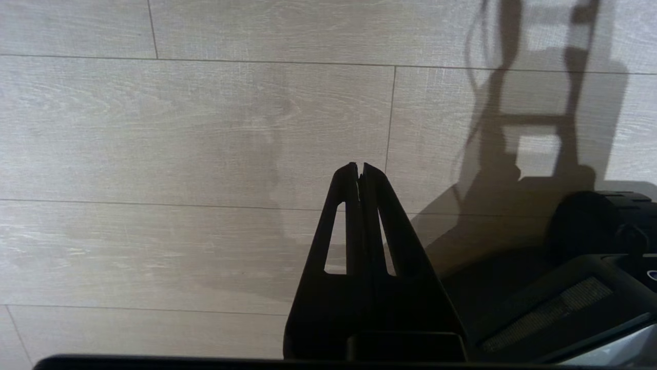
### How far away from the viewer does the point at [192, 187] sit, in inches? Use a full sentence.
Looking through the camera, the point at [192, 187] is about 18in away.

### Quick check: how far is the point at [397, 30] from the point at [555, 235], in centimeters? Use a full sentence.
The point at [397, 30] and the point at [555, 235] sit about 34cm from each other.

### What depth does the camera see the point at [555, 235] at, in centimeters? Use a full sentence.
Along the camera's viewing axis, the point at [555, 235] is 45cm out.

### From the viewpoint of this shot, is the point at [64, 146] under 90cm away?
Yes.

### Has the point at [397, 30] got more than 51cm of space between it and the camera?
No.

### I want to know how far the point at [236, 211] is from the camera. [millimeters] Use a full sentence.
The z-distance from the camera to the point at [236, 211] is 477mm.

